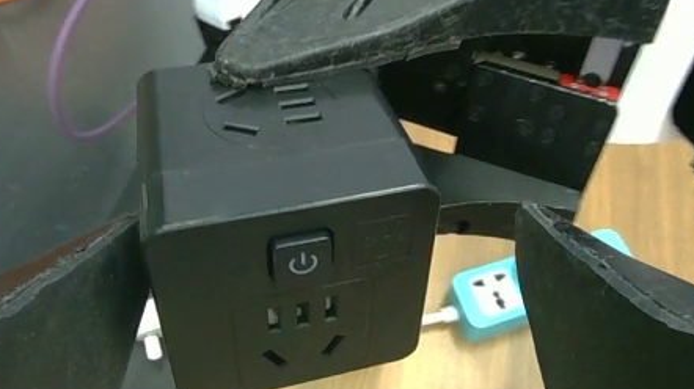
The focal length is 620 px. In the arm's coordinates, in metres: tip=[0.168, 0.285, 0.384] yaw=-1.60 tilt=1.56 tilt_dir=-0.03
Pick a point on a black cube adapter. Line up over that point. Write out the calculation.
Black cube adapter: pixel (288, 203)
Spot straight below the gripper: (334, 221)
Offset right in the image ≈ -0.011 m
Offset up in the image ≈ -0.013 m (measured parallel to the ground, though from here the point appears above the landing spot)
Image right, in the arm's axes = (cos(yaw), sin(yaw)) = (cos(-1.60), sin(-1.60)) = (-0.029, -1.000)
Image up, in the arm's axes = (-sin(yaw), cos(yaw)) = (1.000, -0.029)
Move = offset right × image right + offset up × image up = -0.011 × (-0.029, -1.000) + (-0.013) × (1.000, -0.029) = (-0.013, 0.011) m
Target = tip + move = (0.168, 0.285) + (-0.013, 0.011) = (0.155, 0.296) m
Length of the move = √((-0.013)² + 0.011²) = 0.017 m
Lined up before the move (within 0.02 m)? 0.017 < 0.02, so yes
